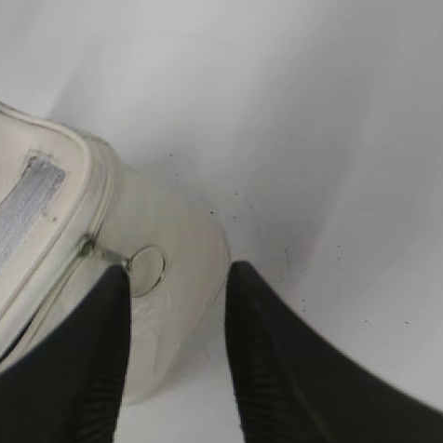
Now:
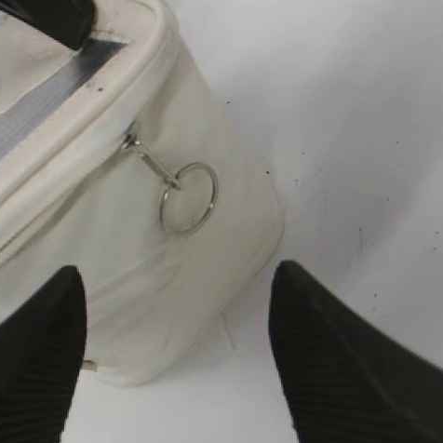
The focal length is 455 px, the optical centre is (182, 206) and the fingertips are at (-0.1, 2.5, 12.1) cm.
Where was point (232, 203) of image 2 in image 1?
[184, 257]
